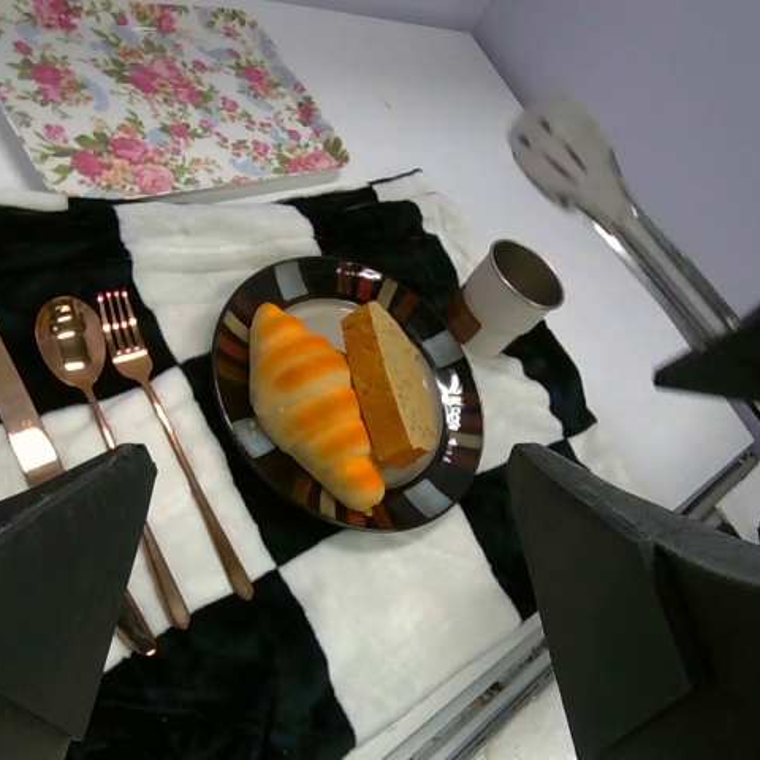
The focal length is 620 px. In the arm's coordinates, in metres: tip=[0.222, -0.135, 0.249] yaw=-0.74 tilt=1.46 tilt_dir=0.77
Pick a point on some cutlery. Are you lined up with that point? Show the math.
Cutlery: at (78, 357)
Spot straight below the gripper: (135, 629)
Error right in the image ≈ -0.063 m
Error up in the image ≈ 0.147 m
Image right, in the arm's axes = (cos(yaw), sin(yaw)) = (cos(-0.74), sin(-0.74)) = (0.738, -0.674)
Image up, in the arm's axes = (-sin(yaw), cos(yaw)) = (0.674, 0.738)
Move = error right · image right + error up · image up = -0.063 · (0.738, -0.674) + 0.147 · (0.674, 0.738) = (0.053, 0.151) m
Goal = tip + move = (0.222, -0.135) + (0.053, 0.151) = (0.275, 0.016) m
Distance to move = √(0.053² + 0.151²) = 0.160 m
Lined up (within 0.02 m)? 0.160 ≥ 0.02, so no
